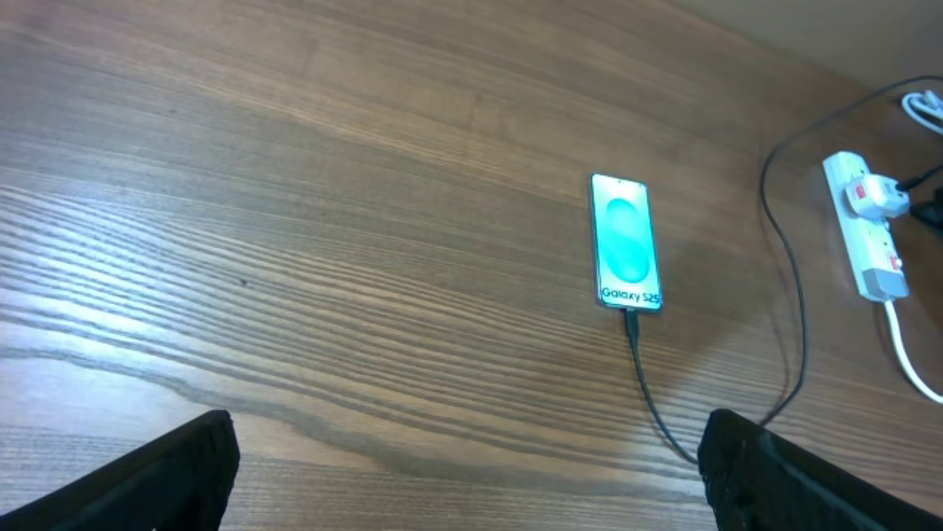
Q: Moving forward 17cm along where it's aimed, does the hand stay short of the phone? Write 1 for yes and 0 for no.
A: 1
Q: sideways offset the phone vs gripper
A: 15.5cm to the right.
